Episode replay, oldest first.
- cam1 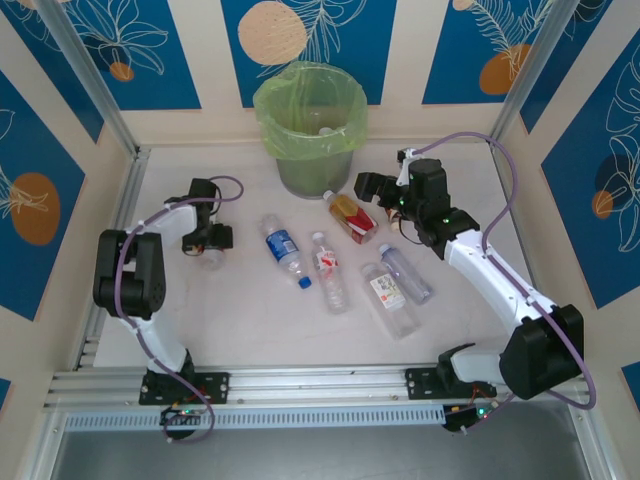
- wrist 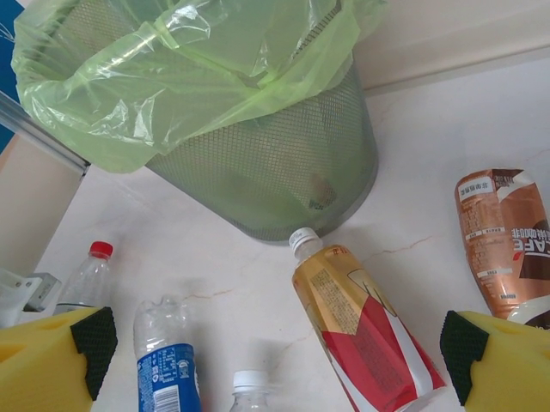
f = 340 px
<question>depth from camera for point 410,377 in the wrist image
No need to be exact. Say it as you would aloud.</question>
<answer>Twenty-two centimetres</answer>
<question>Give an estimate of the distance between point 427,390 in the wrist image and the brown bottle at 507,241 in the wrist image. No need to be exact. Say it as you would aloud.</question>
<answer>Twelve centimetres</answer>
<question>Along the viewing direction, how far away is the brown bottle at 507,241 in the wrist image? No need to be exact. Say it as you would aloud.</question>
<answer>Twenty-five centimetres</answer>
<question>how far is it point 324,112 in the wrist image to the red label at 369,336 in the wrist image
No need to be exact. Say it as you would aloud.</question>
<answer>Seventeen centimetres</answer>
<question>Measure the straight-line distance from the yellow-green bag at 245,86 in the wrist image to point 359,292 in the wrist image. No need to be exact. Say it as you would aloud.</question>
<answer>Eighteen centimetres</answer>
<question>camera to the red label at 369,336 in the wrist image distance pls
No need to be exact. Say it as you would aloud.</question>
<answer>Twenty-five centimetres</answer>
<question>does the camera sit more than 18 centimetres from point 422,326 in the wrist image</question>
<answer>Yes</answer>
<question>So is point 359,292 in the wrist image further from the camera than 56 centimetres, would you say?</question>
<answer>No</answer>
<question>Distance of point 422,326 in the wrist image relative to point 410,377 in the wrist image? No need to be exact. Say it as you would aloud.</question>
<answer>Eight centimetres</answer>
